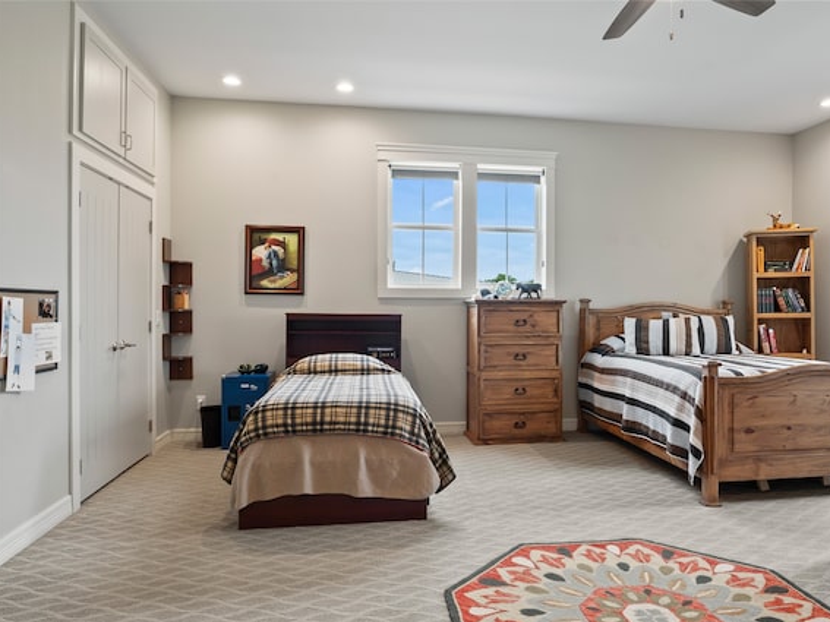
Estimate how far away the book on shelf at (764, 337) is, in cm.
559.8
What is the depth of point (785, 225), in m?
5.594
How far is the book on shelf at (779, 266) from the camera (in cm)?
565.6
